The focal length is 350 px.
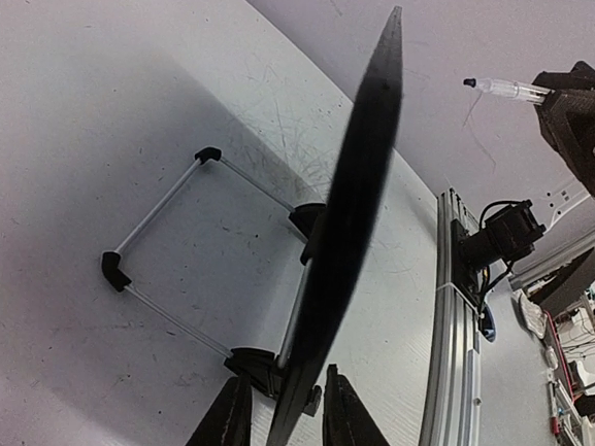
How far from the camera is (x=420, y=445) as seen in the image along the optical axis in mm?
292

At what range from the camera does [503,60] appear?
54.6cm

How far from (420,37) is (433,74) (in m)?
0.078

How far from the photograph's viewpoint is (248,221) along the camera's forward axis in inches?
11.98

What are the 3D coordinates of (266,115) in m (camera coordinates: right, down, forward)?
(-0.038, -0.133, 0.421)

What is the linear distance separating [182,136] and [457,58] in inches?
21.74

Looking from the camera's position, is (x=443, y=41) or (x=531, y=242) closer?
(x=531, y=242)

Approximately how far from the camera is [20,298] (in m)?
0.150

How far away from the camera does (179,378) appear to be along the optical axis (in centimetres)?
19.3

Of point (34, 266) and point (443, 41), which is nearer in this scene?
point (34, 266)

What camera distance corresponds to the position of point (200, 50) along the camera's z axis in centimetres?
40.7

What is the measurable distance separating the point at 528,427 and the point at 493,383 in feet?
0.556

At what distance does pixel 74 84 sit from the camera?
24.5 cm

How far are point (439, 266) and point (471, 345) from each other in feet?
0.473

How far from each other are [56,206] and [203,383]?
149 mm

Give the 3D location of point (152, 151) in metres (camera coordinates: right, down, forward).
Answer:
(-0.121, -0.059, 0.271)

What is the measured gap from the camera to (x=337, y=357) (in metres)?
0.291

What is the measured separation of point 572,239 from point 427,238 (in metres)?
0.463

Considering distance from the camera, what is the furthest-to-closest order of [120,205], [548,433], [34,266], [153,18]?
[548,433] > [153,18] > [120,205] > [34,266]

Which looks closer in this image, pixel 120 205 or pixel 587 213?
pixel 120 205

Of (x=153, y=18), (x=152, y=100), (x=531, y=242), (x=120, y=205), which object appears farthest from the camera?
(x=531, y=242)

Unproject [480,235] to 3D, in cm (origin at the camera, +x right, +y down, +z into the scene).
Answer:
(31.5, 2.3, 55.1)

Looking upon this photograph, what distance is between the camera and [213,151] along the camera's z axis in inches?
12.25
